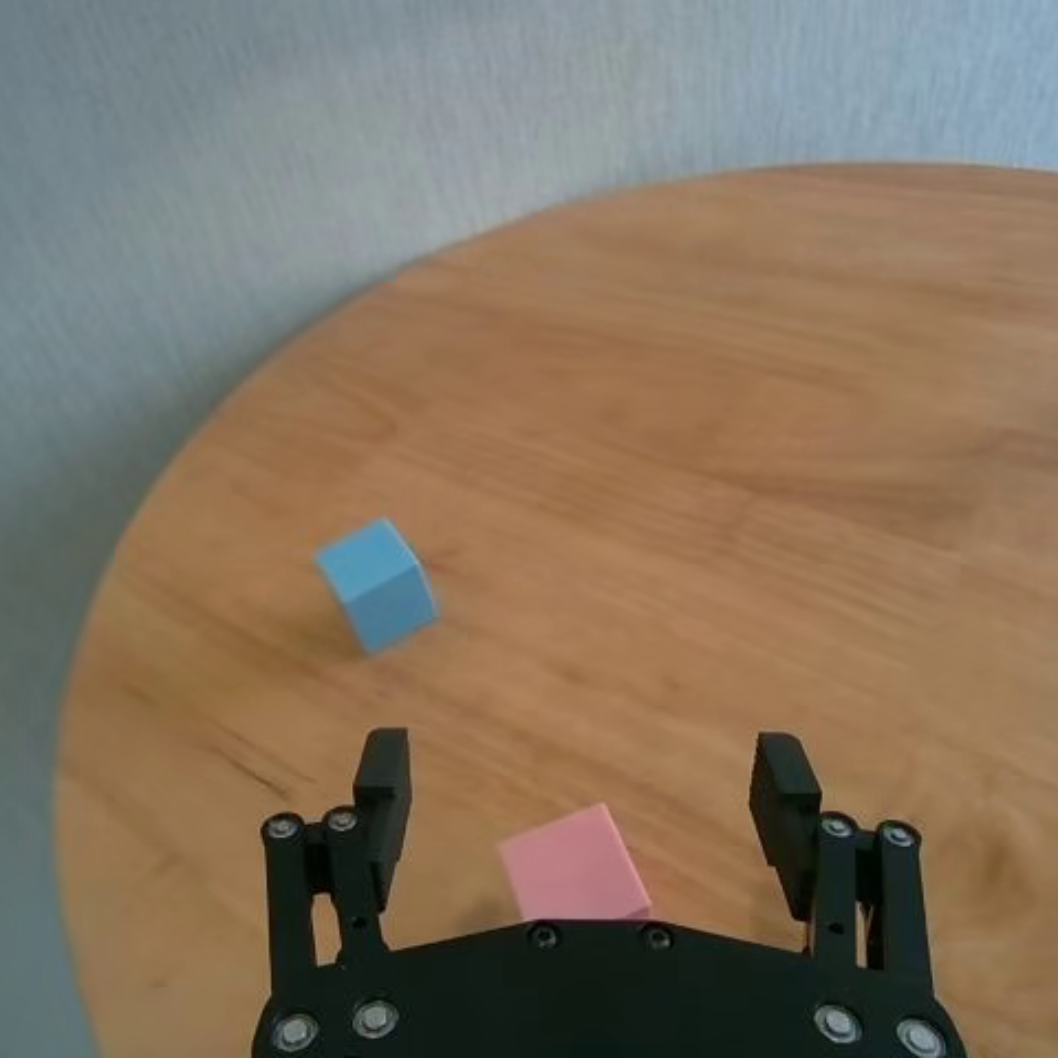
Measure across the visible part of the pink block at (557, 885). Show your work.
True span ~ 2.9 cm
Edges: (517, 901), (628, 858)
Span in the image = sqrt((628 - 517)**2 + (901 - 858)**2) = 119 px
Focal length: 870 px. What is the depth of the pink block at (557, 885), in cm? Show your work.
Distance from the camera = focal length * true span / span in the image = 870 * 2.9 / 119 = 21.2 cm
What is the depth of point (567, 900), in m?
0.210
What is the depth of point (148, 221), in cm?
44.8
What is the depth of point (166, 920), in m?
0.253
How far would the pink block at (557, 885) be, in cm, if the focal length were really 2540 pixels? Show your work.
Distance from the camera = focal length * true span / span in the image = 2540 * 2.9 / 119 = 61.9 cm
